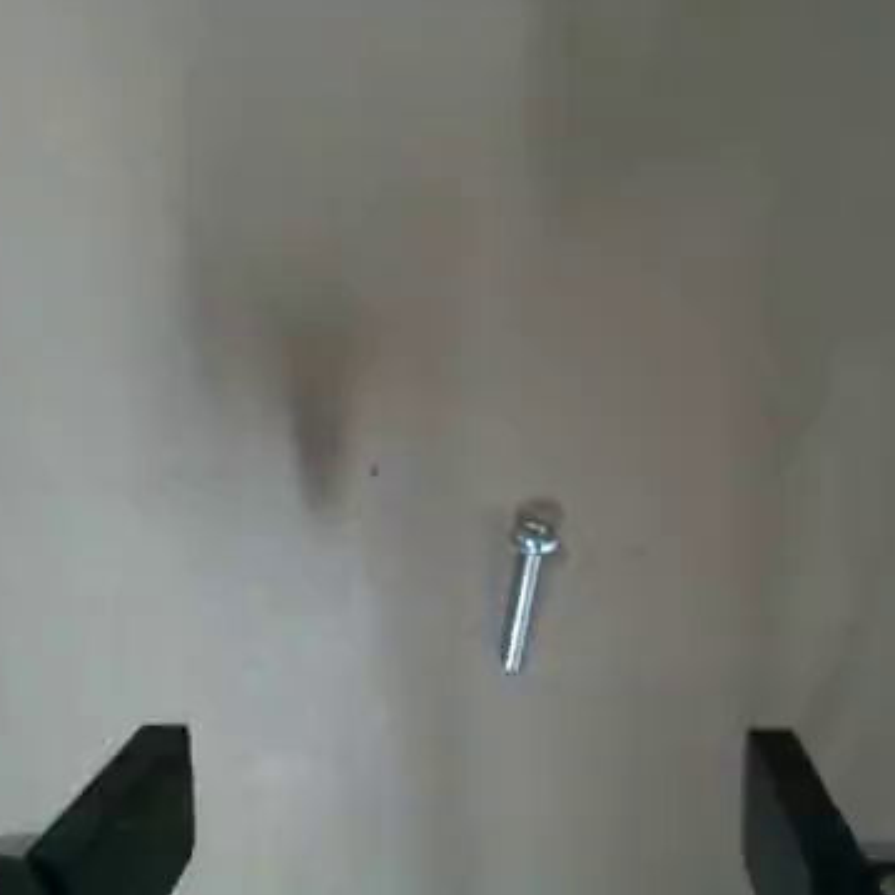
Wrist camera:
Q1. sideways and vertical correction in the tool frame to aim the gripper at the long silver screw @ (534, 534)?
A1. Right 0.9 cm / up 2.5 cm

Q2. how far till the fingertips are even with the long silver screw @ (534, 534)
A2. 4.2 cm

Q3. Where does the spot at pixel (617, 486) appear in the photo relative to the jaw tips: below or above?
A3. Above

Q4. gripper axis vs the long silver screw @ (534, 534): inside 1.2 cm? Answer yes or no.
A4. No

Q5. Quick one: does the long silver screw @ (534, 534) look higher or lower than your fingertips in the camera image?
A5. Higher

